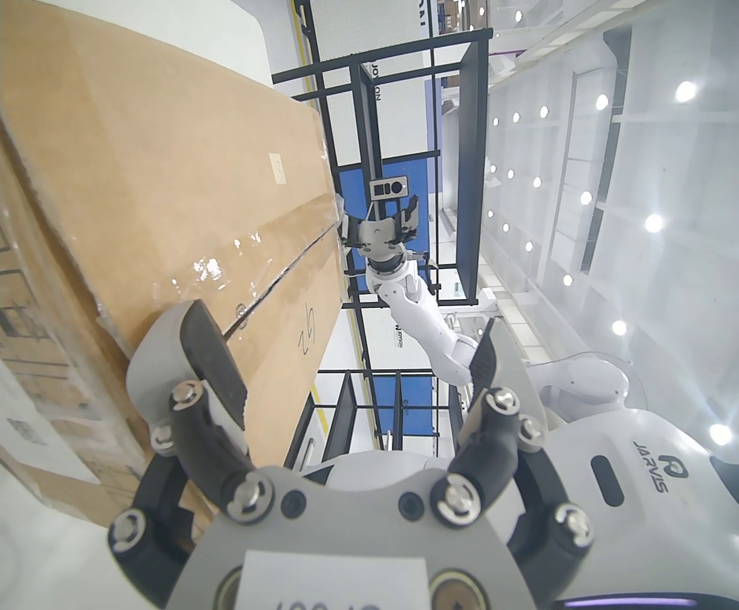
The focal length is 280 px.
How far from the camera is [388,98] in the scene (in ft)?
7.938

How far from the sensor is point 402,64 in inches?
90.20

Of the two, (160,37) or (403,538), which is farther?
(160,37)

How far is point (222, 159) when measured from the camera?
134 millimetres

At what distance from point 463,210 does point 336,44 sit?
2315 mm

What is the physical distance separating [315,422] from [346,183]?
230.7cm

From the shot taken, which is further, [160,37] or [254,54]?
[254,54]

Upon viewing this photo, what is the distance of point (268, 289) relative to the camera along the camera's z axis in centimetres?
17.7

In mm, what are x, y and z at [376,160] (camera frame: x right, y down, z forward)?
(88, -570, 1042)

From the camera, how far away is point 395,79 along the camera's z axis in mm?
977

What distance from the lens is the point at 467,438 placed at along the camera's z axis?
0.073m

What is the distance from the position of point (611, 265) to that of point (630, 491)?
5.609 meters

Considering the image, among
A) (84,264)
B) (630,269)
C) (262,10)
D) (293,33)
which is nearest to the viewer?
(84,264)

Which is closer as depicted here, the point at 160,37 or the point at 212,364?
the point at 212,364

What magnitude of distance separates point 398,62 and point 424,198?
1173 mm

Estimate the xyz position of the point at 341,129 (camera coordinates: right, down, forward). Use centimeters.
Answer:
(-10.9, -169.4, 255.5)

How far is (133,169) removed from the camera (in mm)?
87

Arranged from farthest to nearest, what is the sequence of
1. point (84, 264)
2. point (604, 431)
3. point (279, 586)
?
point (604, 431) > point (84, 264) > point (279, 586)

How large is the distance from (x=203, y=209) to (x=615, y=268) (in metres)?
5.985

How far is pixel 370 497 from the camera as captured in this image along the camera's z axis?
58 millimetres

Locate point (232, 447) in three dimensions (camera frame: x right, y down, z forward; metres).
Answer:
(-0.030, 0.035, 0.068)

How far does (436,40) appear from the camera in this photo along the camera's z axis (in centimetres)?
64.5

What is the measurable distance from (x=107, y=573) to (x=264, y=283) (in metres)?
0.277
